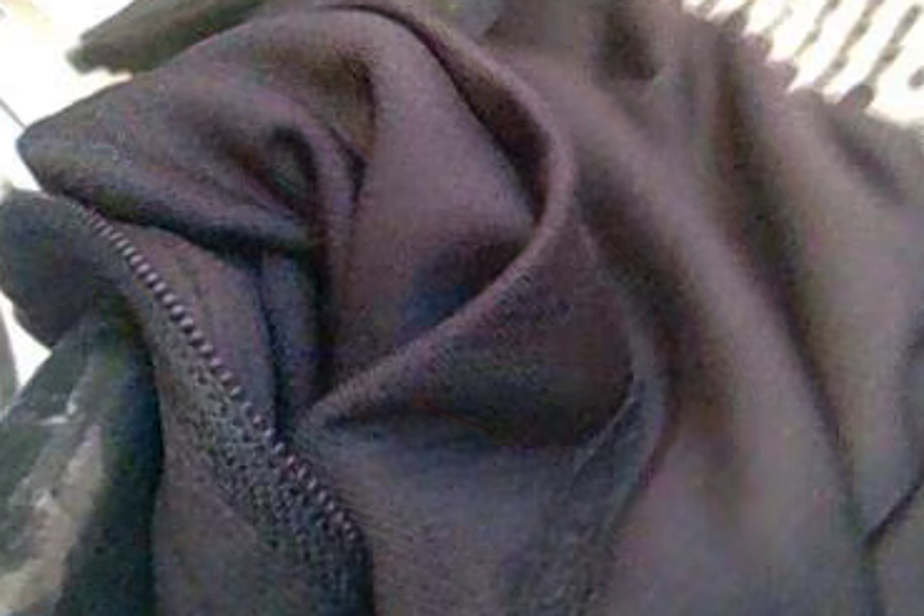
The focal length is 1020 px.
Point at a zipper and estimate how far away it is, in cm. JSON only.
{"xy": [296, 479], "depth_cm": 6.9}
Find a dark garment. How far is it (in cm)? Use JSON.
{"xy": [574, 492], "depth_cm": 7.4}
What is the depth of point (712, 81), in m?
0.104
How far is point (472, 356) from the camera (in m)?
0.071
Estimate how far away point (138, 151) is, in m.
0.081
